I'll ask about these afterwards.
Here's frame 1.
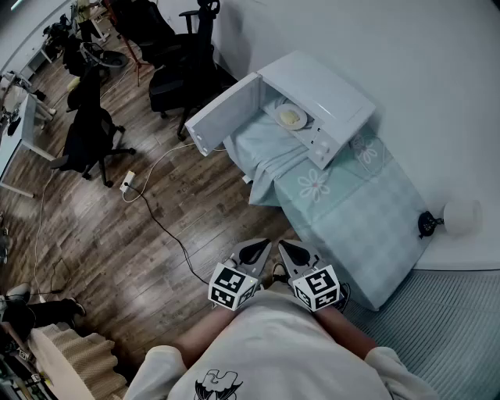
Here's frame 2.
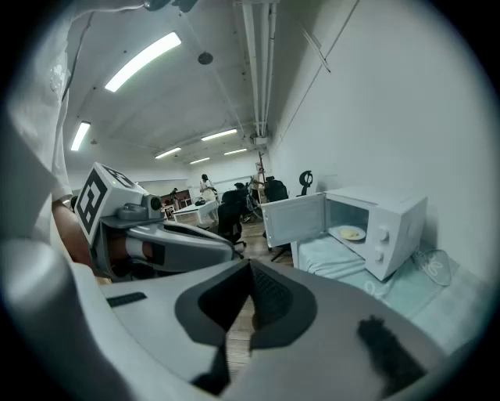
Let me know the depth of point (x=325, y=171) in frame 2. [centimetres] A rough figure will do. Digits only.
123
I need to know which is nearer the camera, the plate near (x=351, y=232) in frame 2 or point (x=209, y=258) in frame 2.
point (x=209, y=258) in frame 2
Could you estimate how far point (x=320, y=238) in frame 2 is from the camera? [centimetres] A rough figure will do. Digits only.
59
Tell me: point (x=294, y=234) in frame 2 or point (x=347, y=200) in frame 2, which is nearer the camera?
point (x=347, y=200) in frame 2
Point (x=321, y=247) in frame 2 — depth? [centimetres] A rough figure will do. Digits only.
51
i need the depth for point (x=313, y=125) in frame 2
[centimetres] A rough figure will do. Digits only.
120
